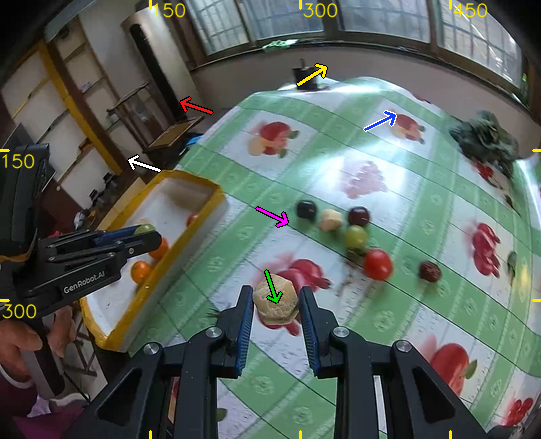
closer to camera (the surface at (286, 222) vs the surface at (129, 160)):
The surface at (286, 222).
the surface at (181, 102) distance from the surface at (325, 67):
1.244 m.
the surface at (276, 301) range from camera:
0.108 m.
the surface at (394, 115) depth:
0.329 m.
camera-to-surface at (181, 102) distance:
1.427 m.
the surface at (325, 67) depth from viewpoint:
0.964 m.
